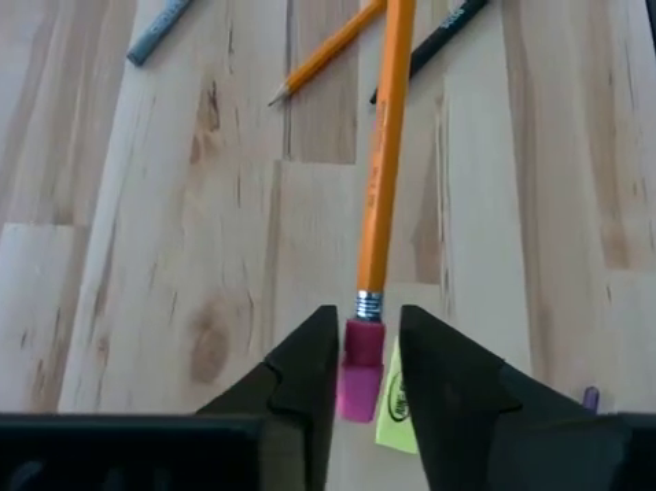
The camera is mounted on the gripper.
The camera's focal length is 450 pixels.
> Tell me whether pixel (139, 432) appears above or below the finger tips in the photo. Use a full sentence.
Pixel (139, 432) appears below the finger tips in the photo.
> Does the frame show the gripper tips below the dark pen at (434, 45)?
Yes.
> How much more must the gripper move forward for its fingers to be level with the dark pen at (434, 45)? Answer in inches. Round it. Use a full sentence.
Moving straight along its axis, the tool tip reaches the level of the dark pen at (434, 45) after 7 inches.
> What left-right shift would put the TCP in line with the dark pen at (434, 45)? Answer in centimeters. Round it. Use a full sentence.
The horizontal offset in the image from the tool tip to the dark pen at (434, 45) is 5 centimeters right.
